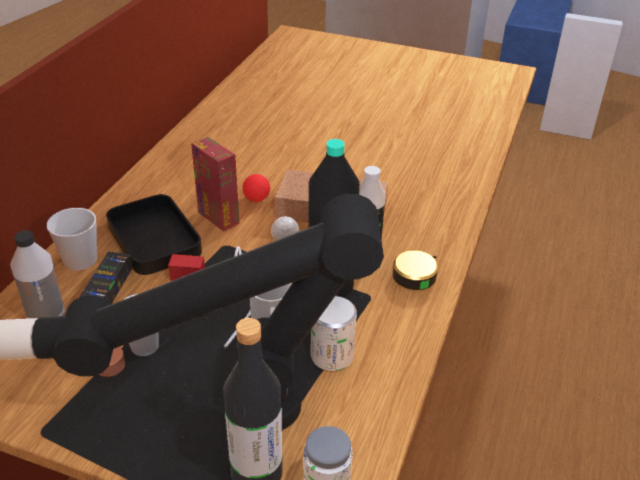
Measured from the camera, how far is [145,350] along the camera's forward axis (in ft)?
4.23

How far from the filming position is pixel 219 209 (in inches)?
60.85

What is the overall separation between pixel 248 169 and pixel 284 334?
75.5cm

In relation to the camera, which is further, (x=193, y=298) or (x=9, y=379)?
(x=9, y=379)

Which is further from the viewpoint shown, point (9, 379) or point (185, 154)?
point (185, 154)

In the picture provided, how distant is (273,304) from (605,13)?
10.000ft

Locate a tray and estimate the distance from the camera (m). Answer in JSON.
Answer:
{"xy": [153, 232], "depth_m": 1.564}

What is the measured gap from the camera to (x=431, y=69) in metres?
2.19

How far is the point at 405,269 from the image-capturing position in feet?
4.71

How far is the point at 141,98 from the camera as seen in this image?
1825mm

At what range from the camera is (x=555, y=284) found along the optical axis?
2.53 meters

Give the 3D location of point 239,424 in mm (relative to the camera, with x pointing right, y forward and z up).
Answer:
(-106, 1000, -243)

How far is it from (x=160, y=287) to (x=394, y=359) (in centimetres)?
45.2

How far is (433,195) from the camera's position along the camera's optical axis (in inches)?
66.54

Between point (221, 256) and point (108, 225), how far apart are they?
25.3cm

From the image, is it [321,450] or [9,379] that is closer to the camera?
[321,450]

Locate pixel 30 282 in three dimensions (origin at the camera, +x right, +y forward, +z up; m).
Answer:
(-0.488, 1.281, -0.072)

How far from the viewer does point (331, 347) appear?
123.9 cm
